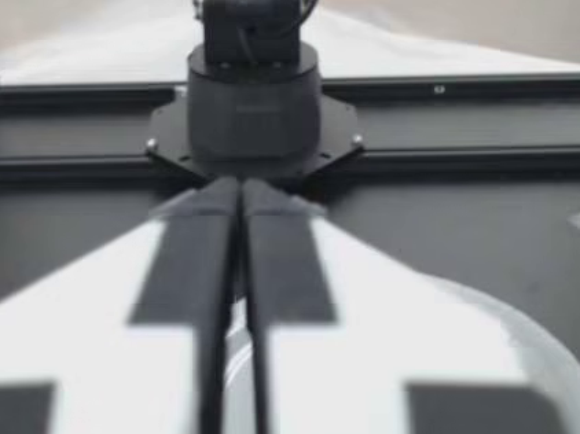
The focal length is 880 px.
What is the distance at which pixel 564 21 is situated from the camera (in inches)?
41.15

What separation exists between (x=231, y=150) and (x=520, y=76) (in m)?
0.378

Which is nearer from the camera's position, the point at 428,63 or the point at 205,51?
the point at 205,51

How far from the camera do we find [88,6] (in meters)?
1.006

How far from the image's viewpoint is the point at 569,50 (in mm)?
1058

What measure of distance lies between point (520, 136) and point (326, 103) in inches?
7.68

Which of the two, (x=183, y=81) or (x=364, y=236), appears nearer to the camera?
(x=364, y=236)

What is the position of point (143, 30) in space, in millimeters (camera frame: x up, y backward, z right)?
(222, -1032, -174)

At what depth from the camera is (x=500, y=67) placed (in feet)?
3.436

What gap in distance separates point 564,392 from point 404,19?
2.236 feet

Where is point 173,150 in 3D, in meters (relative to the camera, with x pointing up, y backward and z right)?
(0.061, -0.799, -0.107)

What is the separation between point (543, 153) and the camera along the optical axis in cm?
82.4

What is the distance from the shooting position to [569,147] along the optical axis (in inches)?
32.72

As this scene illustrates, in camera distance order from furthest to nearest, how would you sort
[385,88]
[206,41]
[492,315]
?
[385,88]
[206,41]
[492,315]

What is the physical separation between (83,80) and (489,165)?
47.0 cm

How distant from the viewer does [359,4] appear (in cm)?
114.8

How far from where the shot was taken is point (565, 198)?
2.570 feet

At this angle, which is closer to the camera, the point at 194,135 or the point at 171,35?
the point at 194,135

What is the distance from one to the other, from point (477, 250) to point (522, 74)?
35.1cm

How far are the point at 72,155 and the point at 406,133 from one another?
1.091 feet

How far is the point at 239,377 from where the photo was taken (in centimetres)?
57.1

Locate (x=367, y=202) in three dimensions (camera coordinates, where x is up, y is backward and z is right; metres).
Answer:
(0.013, -0.776, 0.068)

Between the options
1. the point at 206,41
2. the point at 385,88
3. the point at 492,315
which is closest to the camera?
the point at 492,315
